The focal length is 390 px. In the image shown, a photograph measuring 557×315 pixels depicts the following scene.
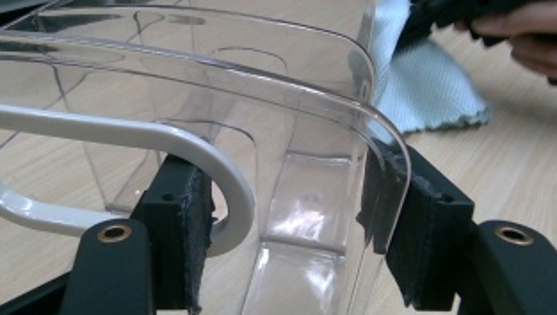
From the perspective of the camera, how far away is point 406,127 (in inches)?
12.18

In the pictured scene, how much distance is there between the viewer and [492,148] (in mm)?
299

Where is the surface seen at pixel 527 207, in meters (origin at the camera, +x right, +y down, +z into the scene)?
(0.156, 0.031, 0.253)

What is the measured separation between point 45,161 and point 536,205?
0.331 metres

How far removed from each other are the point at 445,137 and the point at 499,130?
0.152 ft

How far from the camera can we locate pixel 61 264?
20.5 cm

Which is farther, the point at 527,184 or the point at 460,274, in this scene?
the point at 527,184

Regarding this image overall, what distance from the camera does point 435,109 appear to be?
30.2 cm

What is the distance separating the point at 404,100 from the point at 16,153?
0.970ft

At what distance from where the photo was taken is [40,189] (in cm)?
24.4

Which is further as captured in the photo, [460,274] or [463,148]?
[463,148]

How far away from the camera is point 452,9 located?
26.5cm

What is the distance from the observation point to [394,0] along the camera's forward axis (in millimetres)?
286

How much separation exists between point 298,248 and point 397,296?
0.056m

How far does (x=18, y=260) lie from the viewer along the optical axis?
0.671ft

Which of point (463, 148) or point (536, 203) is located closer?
point (536, 203)

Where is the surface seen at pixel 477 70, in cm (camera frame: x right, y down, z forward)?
(19.9, -8.8, 39.5)

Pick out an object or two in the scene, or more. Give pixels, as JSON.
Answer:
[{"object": "white oval handle", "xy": [91, 175]}]
